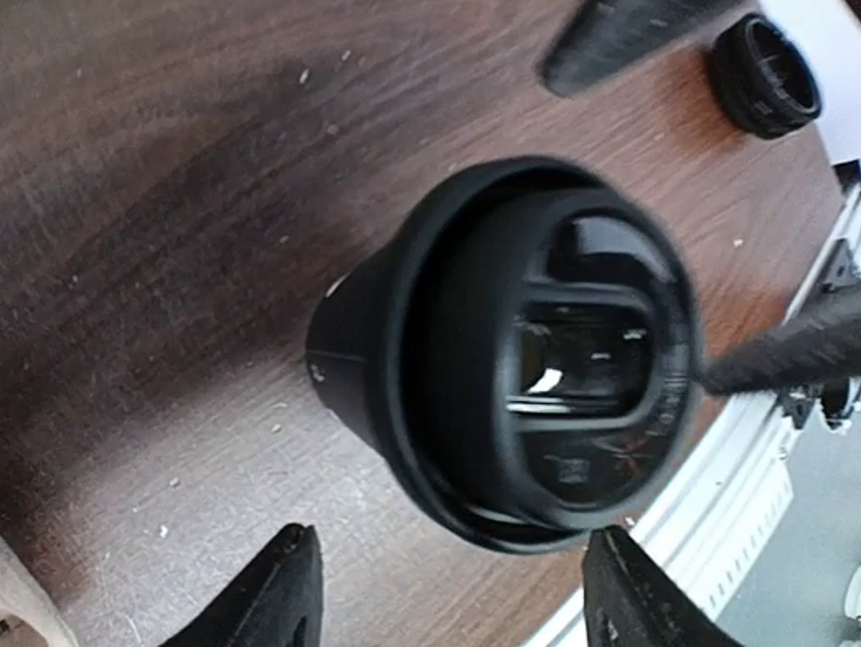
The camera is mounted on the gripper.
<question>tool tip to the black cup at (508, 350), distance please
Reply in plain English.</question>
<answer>Distance from the fingertips to the black cup at (508, 350): 41 millimeters.</answer>
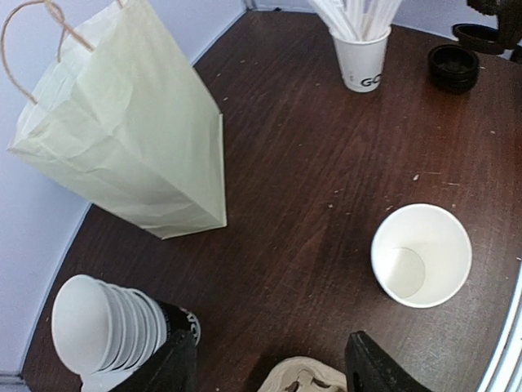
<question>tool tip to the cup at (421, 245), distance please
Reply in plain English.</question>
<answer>Distance from the fingertips to the cup at (421, 245): 246 millimeters.</answer>
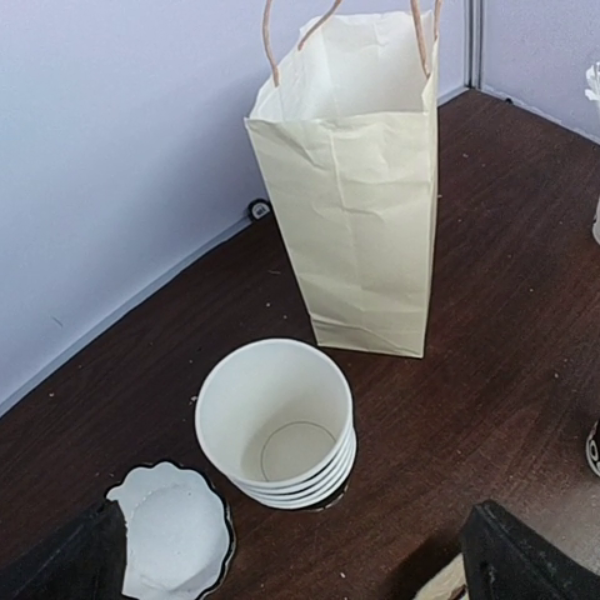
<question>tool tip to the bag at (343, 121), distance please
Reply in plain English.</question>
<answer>Distance from the fingertips to the bag at (343, 121): 200 millimeters.</answer>
